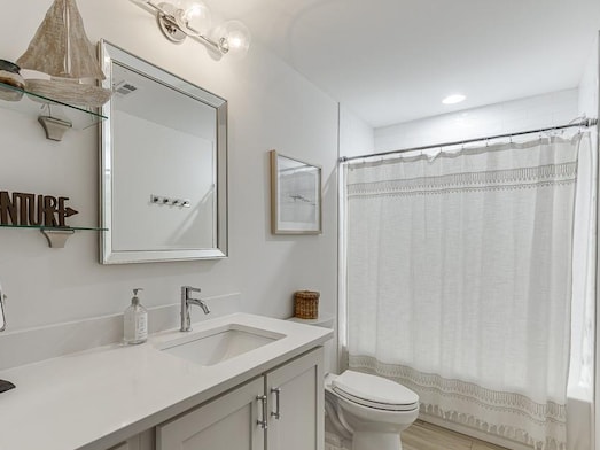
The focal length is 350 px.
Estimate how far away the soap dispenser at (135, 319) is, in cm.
126.0
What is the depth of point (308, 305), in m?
2.180
